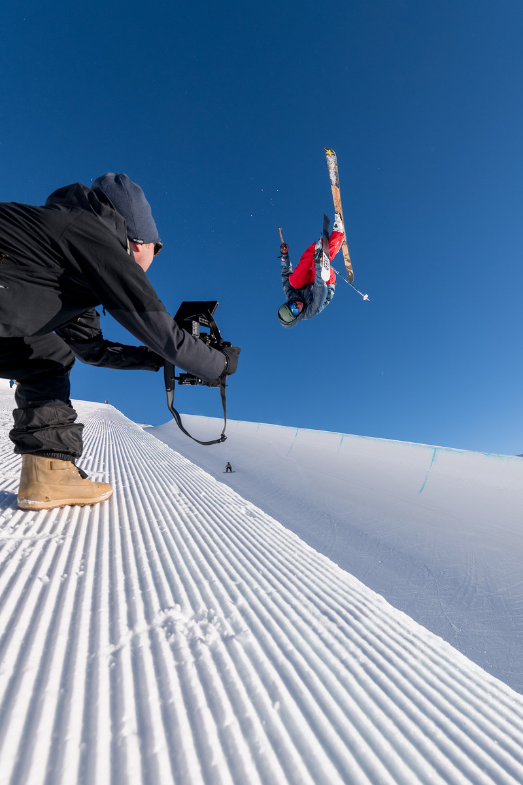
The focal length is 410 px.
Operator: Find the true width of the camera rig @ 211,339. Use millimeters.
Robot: 205
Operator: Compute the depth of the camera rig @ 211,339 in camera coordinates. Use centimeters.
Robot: 130.2
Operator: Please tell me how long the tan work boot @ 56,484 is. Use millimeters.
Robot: 271
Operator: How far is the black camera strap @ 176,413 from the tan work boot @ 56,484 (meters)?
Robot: 0.403
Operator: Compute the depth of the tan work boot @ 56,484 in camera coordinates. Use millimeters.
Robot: 1189
